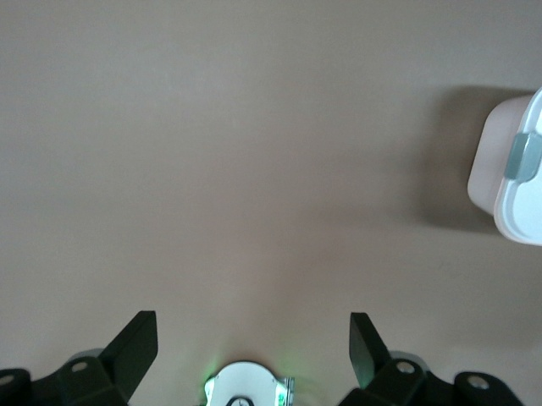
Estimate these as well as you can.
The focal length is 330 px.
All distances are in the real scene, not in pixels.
### how far is it the spot at (189, 182) to the spot at (139, 371)
No need to be exact.
0.52 meters

### how far is it the spot at (295, 39) to the spot at (13, 79)
No need to be exact.
0.51 meters

### how far is it the spot at (365, 204) to the spot at (455, 86)
No need to be exact.
0.26 meters

